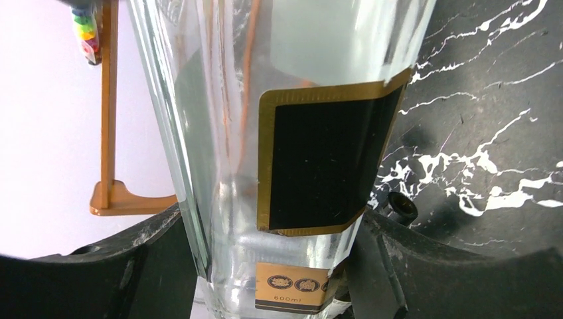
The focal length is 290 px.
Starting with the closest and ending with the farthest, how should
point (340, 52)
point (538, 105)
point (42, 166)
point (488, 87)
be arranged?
point (340, 52) < point (538, 105) < point (488, 87) < point (42, 166)

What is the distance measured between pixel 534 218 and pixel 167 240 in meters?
0.243

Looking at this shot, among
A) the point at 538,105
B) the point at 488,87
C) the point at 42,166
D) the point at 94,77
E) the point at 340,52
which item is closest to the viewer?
the point at 340,52

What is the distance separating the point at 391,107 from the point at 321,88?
1.8 cm

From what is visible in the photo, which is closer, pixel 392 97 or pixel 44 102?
pixel 392 97

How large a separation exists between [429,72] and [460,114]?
55 mm

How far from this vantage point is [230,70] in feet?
0.202

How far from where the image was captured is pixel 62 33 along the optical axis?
0.588m

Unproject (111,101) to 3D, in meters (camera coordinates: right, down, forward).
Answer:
(-0.207, -0.076, 0.357)

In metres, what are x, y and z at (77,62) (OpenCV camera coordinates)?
(-0.416, -0.208, 0.593)

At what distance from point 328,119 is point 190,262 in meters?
0.079

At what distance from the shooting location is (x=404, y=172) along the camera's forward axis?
29.9cm

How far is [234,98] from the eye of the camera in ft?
0.212

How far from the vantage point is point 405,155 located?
29.8 cm

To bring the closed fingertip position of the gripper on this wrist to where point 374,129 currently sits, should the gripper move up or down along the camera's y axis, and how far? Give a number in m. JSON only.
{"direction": "up", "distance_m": 0.025}

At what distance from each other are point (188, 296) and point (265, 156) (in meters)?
0.073

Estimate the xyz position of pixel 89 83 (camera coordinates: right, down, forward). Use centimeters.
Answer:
(-39.3, -16.6, 59.9)

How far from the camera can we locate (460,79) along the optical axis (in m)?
0.250

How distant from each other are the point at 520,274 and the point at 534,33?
0.818 feet

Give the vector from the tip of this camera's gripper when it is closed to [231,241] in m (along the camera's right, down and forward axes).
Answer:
(-0.012, 0.007, -0.058)

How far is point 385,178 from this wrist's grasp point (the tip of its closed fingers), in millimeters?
213

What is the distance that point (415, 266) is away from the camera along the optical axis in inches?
2.41

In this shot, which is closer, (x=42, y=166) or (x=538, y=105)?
(x=538, y=105)

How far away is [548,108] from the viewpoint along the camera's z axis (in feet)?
0.642

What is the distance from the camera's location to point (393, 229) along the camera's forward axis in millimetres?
92

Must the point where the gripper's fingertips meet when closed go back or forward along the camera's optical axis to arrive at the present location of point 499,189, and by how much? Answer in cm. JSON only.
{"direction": "forward", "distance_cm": 7.0}

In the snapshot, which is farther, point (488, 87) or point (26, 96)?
point (26, 96)
